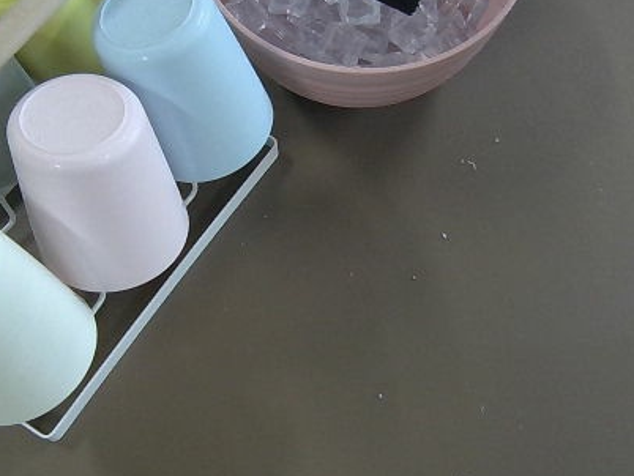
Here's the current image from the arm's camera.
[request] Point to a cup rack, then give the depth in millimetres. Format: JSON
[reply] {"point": [164, 293], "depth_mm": 448}
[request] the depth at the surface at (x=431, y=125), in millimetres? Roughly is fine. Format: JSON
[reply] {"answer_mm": 497}
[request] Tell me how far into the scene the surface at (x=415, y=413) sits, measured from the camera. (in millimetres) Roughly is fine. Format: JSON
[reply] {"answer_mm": 423}
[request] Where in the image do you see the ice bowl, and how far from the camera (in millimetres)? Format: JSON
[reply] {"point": [377, 43], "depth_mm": 465}
